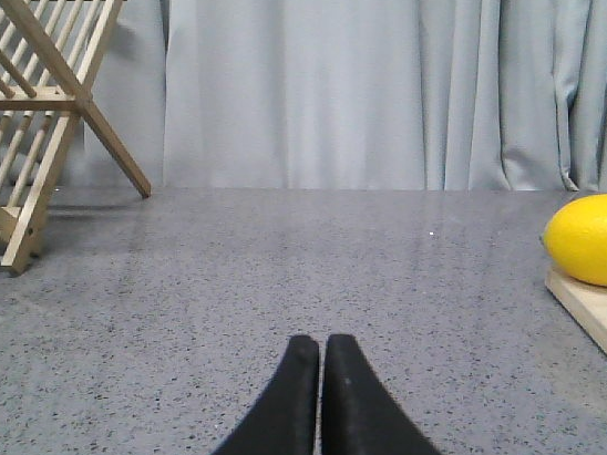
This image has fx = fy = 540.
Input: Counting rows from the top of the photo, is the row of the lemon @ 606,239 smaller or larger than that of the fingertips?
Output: The row number is smaller for the lemon @ 606,239.
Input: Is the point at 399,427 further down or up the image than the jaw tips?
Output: The point at 399,427 is further down in the image.
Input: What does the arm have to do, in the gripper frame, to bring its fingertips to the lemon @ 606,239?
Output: Measured from the fingertips in gripper coordinates, the lemon @ 606,239 lies 19.4 cm right, 7.1 cm down and 24.1 cm forward.
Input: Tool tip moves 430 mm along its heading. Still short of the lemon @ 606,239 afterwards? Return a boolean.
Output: False
